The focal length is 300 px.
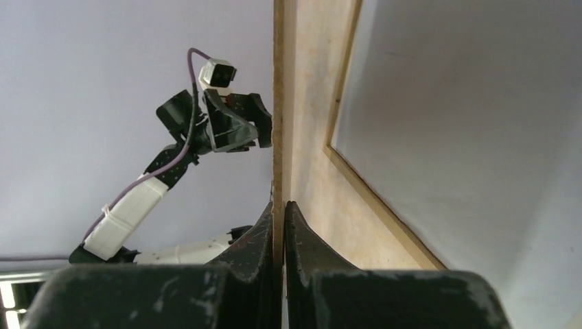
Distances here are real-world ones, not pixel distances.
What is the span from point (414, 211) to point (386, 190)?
5.4cm

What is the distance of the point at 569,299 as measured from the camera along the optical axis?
0.176 m

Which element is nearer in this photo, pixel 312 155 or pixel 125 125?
pixel 312 155

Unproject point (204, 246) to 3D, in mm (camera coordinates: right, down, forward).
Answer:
(-179, 164, 607)

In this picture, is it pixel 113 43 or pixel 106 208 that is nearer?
pixel 106 208

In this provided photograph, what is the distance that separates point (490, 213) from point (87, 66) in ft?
2.776

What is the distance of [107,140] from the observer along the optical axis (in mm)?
769

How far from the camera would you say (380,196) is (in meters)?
0.376

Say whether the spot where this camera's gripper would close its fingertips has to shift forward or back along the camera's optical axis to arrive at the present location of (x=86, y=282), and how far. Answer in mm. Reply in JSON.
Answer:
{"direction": "back", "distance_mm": 117}

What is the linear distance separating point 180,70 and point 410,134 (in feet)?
2.101

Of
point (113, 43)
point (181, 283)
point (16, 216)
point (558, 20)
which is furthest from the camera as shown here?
point (16, 216)

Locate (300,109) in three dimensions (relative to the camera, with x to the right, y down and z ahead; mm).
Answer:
(21, -135, 704)

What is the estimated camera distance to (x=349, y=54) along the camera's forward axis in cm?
46.5

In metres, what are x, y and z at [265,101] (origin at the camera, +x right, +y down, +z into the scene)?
(-0.071, -0.182, 0.836)

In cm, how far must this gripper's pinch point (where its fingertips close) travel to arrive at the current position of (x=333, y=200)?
37.4

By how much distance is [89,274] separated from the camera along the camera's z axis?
1.29 inches

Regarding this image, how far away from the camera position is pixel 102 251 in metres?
0.530

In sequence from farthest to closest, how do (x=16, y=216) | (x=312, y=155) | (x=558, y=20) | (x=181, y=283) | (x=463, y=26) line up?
(x=16, y=216)
(x=312, y=155)
(x=463, y=26)
(x=558, y=20)
(x=181, y=283)

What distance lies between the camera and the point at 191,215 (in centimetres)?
90.5

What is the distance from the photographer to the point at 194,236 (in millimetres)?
930

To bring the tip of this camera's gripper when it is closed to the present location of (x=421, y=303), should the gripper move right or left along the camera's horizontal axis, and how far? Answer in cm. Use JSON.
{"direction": "right", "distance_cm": 1.8}

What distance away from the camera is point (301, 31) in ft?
2.311

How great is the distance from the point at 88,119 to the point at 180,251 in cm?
43.3

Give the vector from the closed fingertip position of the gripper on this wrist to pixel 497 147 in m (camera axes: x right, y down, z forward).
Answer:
(0.159, -0.035, 0.071)

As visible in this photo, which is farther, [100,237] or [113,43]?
[113,43]

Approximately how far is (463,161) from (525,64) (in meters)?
0.084

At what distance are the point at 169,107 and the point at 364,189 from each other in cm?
36.2
